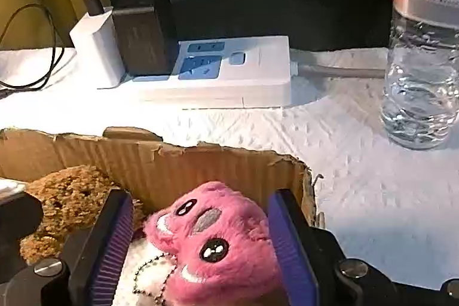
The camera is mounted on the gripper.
1. Moving the pink plush toy and the power strip only sideways so that one eclipses the other as seen from the camera, which does the eclipsing, the pink plush toy or the power strip?
the pink plush toy
2. Does `assert z(the power strip) >= z(the pink plush toy)` pass, with z the distance along the camera's optical axis?
yes
